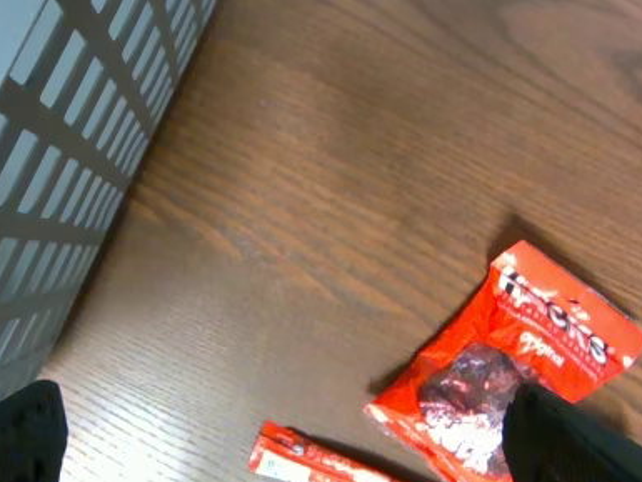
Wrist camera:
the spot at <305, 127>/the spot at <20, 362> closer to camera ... the spot at <20, 362>
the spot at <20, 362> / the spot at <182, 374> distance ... 12 centimeters
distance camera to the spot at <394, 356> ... 38 centimeters
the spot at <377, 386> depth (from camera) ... 38 centimeters
